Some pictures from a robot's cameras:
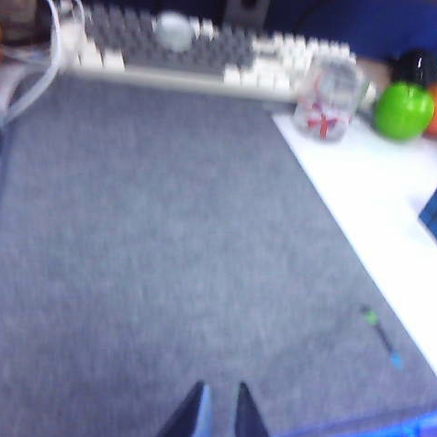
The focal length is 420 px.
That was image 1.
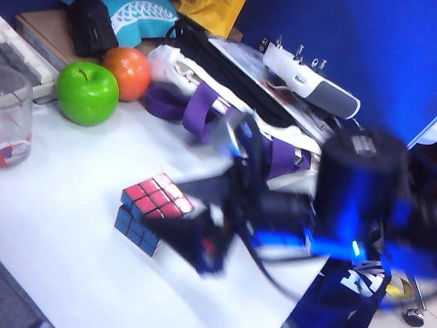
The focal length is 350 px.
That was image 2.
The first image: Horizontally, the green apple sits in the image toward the right.
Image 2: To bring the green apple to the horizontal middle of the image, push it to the right.
